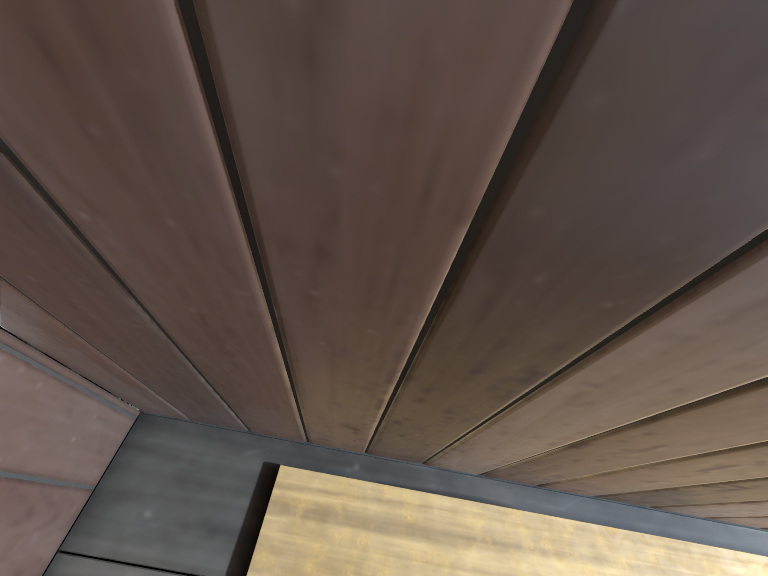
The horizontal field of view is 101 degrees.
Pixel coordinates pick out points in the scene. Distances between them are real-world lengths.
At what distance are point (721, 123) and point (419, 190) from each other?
0.085 m

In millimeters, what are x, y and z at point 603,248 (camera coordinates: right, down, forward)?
(87, -16, 125)

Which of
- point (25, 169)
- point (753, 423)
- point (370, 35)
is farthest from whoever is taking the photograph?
point (753, 423)

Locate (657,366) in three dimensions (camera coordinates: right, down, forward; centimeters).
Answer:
(16.1, 4.6, 18.6)

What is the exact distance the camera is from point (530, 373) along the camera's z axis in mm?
217

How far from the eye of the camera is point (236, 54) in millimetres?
90

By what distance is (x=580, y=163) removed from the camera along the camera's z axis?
10.0cm

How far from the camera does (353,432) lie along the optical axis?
42.4cm

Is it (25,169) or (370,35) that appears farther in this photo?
(25,169)

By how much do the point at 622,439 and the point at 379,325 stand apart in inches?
10.65

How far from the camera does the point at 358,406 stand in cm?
33.1

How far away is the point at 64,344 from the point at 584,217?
0.443m

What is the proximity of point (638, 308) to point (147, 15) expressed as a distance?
0.212m

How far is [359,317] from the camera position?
0.192 metres

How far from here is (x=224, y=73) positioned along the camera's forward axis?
0.310ft

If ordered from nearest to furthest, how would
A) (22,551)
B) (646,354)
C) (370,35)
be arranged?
1. (370,35)
2. (646,354)
3. (22,551)

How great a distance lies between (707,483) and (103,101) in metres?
0.613

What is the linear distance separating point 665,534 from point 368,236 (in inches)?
29.24

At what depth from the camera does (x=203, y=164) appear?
121mm

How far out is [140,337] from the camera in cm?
26.8

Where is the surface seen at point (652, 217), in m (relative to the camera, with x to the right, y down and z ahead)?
(0.094, -0.025, 0.111)

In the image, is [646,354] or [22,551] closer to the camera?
[646,354]

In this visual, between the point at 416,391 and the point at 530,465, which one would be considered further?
the point at 530,465
